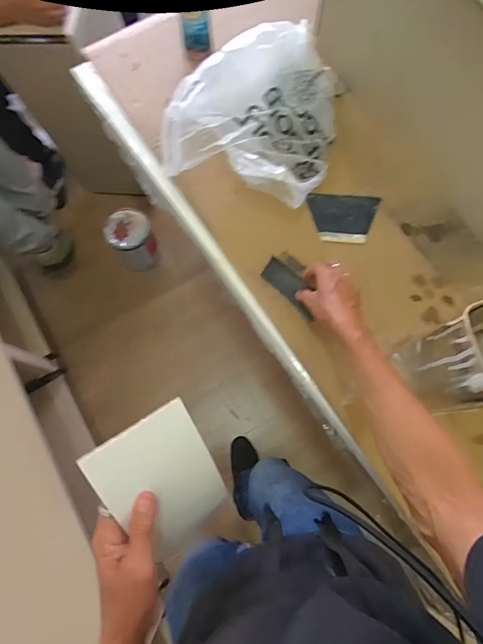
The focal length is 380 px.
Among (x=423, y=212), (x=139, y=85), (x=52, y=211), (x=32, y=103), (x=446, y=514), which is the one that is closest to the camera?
(x=446, y=514)

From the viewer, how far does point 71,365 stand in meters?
1.474

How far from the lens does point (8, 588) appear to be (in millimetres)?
843

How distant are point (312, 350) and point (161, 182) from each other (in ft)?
1.401

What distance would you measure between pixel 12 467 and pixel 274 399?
816mm

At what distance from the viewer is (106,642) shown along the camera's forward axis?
0.320m

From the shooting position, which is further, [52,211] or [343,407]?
[52,211]

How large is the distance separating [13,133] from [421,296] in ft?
5.201

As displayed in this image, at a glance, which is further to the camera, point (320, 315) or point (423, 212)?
point (423, 212)

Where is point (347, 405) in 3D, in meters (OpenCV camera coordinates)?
(0.168, 0.132, 0.609)

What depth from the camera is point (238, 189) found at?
0.737 metres

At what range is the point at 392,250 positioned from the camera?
26.47 inches

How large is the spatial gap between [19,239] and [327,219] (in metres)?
0.983

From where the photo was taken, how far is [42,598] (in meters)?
0.869

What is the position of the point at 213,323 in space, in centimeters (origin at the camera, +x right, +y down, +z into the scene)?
(-10.1, 0.5, 137.9)

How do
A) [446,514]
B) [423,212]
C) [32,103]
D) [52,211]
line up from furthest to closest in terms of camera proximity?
1. [32,103]
2. [52,211]
3. [423,212]
4. [446,514]

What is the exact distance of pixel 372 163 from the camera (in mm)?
758

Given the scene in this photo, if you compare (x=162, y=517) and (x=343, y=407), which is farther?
(x=343, y=407)

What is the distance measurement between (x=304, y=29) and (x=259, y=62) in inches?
4.37

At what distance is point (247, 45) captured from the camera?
0.649 meters

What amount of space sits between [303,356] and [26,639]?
86.7cm

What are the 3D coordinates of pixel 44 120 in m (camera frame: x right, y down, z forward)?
(-0.765, -0.783, 1.492)

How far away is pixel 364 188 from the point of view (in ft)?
2.455
